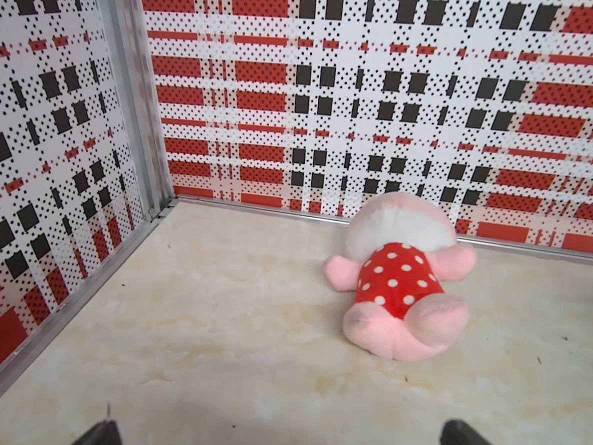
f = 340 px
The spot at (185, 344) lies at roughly 29.5cm from the camera.
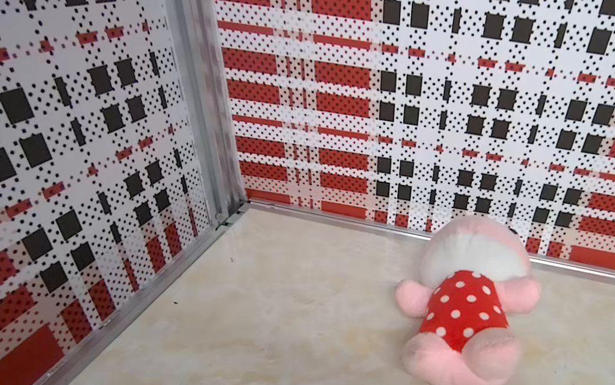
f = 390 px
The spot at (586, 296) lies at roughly 37.7cm from the camera.
